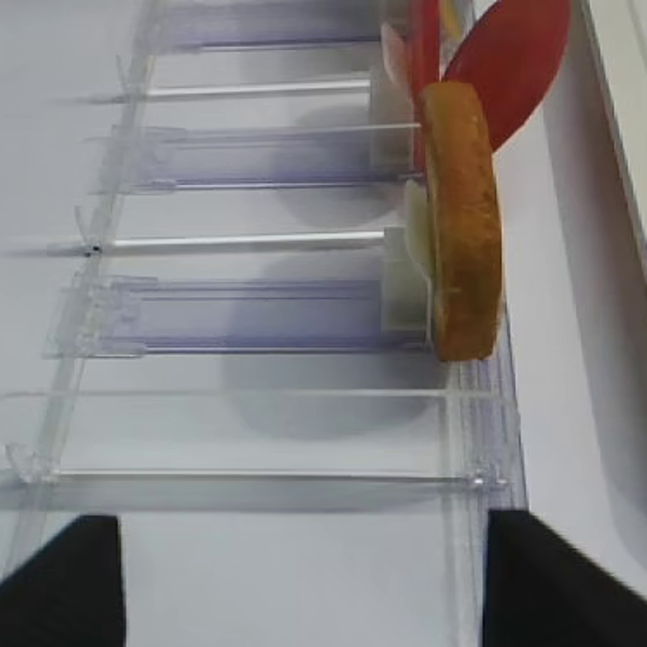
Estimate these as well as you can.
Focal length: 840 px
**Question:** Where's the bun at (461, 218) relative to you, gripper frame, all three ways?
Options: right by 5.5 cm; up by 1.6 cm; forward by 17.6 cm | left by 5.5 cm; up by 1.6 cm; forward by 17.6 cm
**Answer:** right by 5.5 cm; up by 1.6 cm; forward by 17.6 cm

